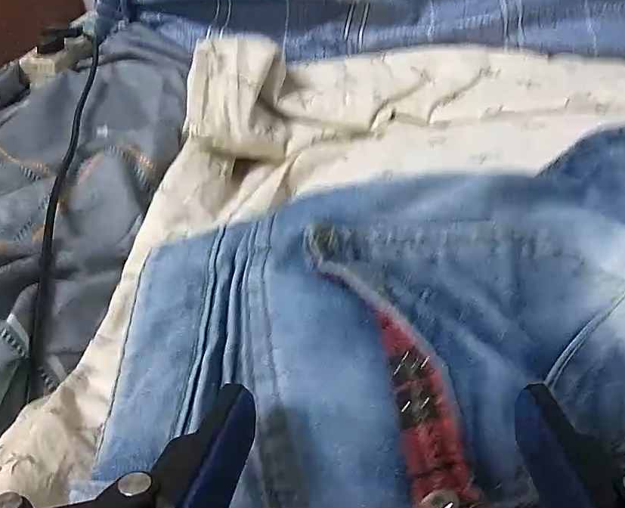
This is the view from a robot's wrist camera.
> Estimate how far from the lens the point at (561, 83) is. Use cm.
32.3
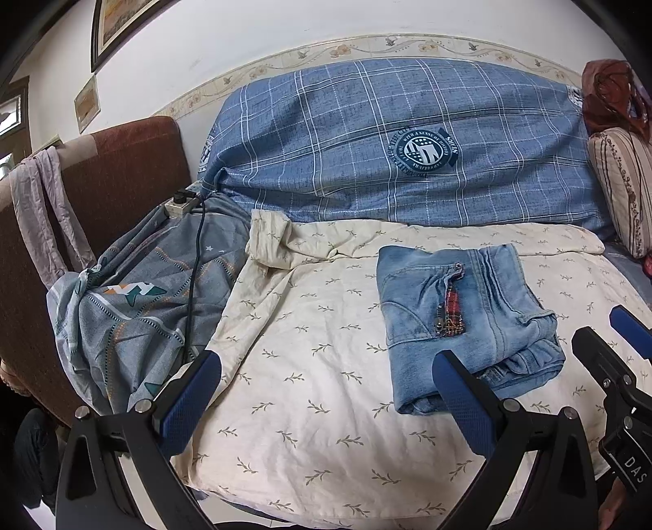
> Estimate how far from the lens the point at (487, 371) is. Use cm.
18.7
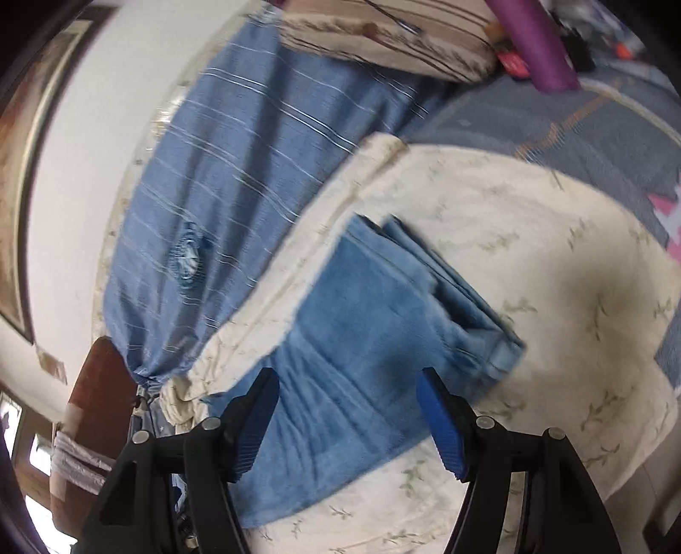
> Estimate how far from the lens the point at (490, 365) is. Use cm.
12.0
